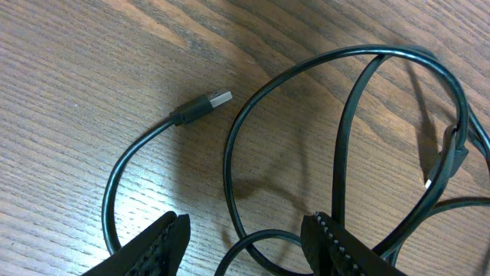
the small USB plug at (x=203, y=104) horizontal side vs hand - left
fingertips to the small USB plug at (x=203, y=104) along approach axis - 2.5 in
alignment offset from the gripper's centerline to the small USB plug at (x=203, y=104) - 0.9 in to the left; 1.1 in up
